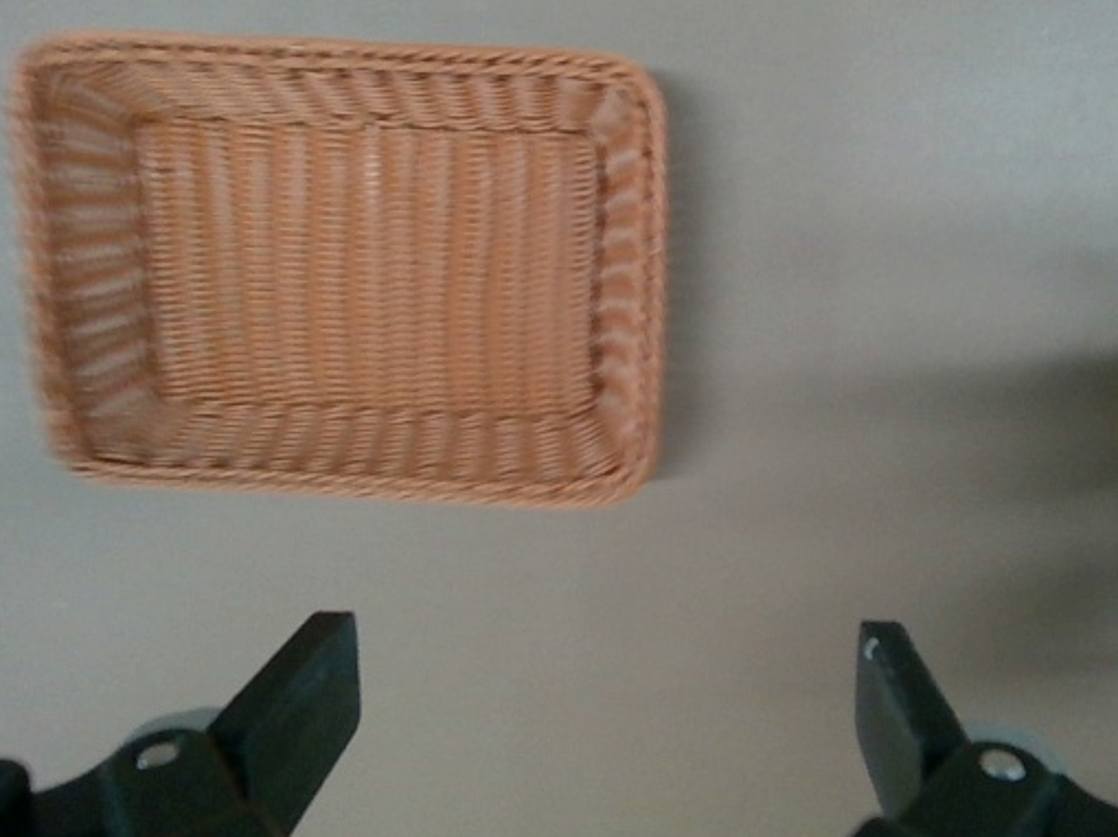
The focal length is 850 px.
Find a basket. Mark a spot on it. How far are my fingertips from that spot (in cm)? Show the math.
Where the fingertips would meet: pixel (609, 665), depth ≈ 16.4 cm
Basket: pixel (332, 268), depth ≈ 51.5 cm
Forward = object depth - fingertip depth = 51.5 - 16.4 = 35.1 cm
Right of the fingertips ≈ -19.0 cm
Down from the fingertips ≈ -10.9 cm
Distance = √(forward² + right² + down²) = √(35.1² + (-19.0)² + (-10.9)²) = 41.4 cm
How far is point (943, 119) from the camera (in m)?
0.506
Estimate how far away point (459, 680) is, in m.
0.563
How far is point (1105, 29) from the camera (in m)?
0.498
